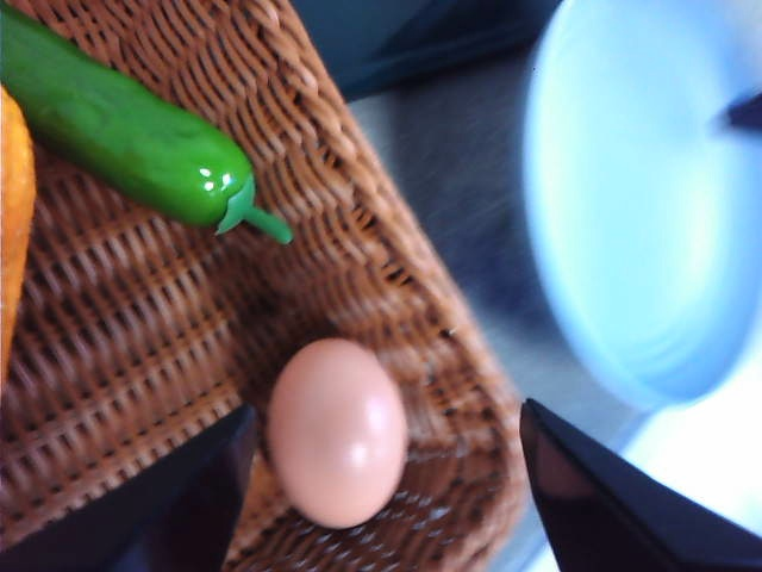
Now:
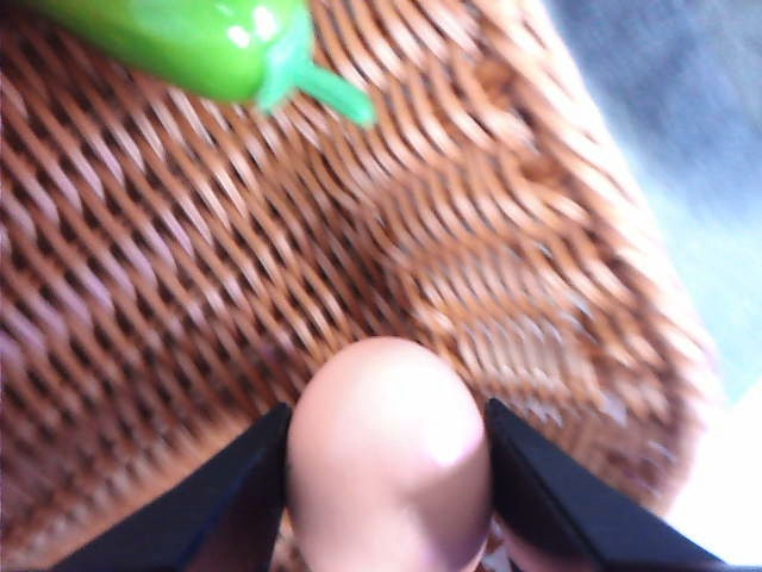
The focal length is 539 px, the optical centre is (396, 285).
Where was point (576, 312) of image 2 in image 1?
[430, 379]
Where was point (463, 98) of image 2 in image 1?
[348, 232]
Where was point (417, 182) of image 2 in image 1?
[319, 285]
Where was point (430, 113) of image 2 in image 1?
[327, 240]
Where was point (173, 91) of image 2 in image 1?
[156, 220]
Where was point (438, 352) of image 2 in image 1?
hidden
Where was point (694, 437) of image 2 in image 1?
[509, 466]
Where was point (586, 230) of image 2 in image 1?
[428, 317]
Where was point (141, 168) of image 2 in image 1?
[126, 267]
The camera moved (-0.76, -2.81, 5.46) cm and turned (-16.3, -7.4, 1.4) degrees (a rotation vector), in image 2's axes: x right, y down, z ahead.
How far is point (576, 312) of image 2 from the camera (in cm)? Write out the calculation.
Same point in image 1: (430, 379)
Lens distortion: small
Corrected for the turn = (430, 379) rotated by (16.3, 7.4, -1.4) degrees = (501, 223)
Shift in y = 223 − 312 = -89 px
Pixels from centre = 223 − 285 = -62 px
Depth = (focal length × move down − pixels from centre × move ahead) ÷ shift = (539 × (-2.81) − (-62) × 5.46) ÷ (-89) = (-1514.59 − (-338.52)) ÷ (-89) = -1176.07 ÷ (-89) = 13.2 cm
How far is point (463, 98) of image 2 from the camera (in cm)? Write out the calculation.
Same point in image 1: (348, 232)
Lens distortion: small
Corrected for the turn = (348, 232) rotated by (16.3, 7.4, -1.4) degrees = (414, 69)
Shift in x = 414 − 463 = -49 px
Pixels from centre = 414 − 396 = 18 px
Depth = (focal length × move right − pixels from centre × move ahead) ÷ shift = (539 × (-0.76) − 18 × 5.46) ÷ (-49) = (-409.64 − 98.28) ÷ (-49) = -507.92 ÷ (-49) = 10.4 cm
